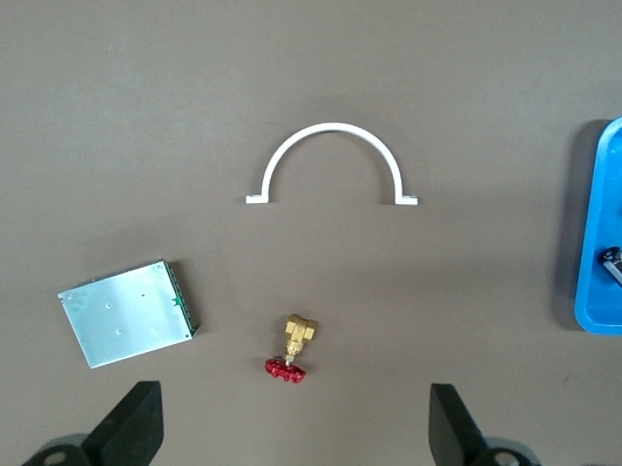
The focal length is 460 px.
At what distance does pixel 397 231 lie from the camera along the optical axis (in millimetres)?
554

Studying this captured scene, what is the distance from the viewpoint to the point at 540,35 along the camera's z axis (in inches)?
20.31

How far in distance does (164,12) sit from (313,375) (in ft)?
1.53

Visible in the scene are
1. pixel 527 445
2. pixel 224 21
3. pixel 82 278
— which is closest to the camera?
pixel 224 21

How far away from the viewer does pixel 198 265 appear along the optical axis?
560mm

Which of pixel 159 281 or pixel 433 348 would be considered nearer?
pixel 159 281

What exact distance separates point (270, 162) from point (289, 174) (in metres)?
0.04

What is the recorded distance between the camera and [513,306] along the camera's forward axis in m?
0.57

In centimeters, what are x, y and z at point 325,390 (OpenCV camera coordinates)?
(1.9, 20.4, 58.8)

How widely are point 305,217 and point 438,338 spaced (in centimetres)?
23.0

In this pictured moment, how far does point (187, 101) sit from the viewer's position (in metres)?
0.53

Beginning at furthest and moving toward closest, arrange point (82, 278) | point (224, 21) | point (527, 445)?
point (527, 445) > point (82, 278) > point (224, 21)

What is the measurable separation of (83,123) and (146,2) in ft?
0.50

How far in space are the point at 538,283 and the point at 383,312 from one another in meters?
0.20

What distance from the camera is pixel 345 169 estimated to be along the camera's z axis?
0.54 m

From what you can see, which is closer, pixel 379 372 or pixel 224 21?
pixel 224 21

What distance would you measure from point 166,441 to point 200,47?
0.50 metres

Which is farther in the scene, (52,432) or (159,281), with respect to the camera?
(52,432)

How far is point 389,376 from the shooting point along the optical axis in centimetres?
58.5

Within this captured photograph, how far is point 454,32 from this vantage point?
0.52 meters

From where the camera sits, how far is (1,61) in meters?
0.52

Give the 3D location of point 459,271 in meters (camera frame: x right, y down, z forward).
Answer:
(0.186, 0.048, 0.563)

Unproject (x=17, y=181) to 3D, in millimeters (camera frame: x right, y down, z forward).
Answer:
(-346, -61, 542)
